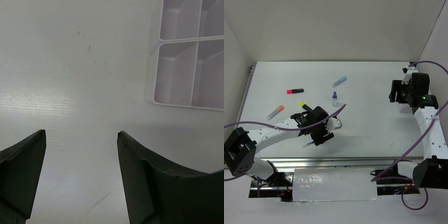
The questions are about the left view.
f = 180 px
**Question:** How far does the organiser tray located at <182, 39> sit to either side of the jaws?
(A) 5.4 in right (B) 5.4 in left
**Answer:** A

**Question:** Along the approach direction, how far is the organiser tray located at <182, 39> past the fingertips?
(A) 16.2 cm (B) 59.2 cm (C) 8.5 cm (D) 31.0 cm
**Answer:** A

